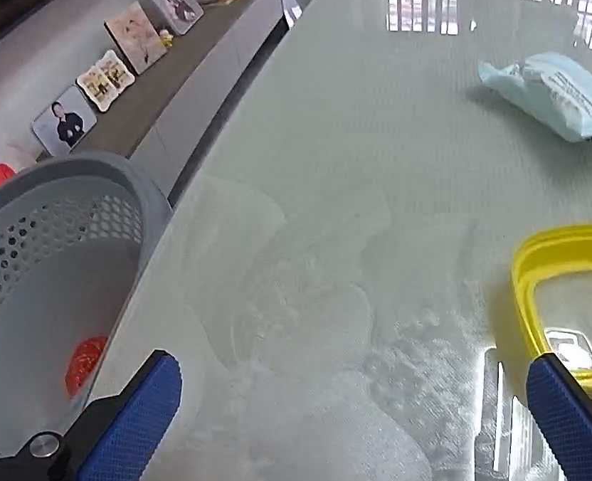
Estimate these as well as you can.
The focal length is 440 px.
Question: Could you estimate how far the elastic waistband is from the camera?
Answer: No elastic waistband visible

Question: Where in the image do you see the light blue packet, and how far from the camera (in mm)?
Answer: (564, 99), 189 millimetres

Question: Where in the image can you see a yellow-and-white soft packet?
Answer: No yellow-and-white soft packet in view

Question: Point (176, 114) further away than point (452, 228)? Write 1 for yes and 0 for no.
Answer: 1

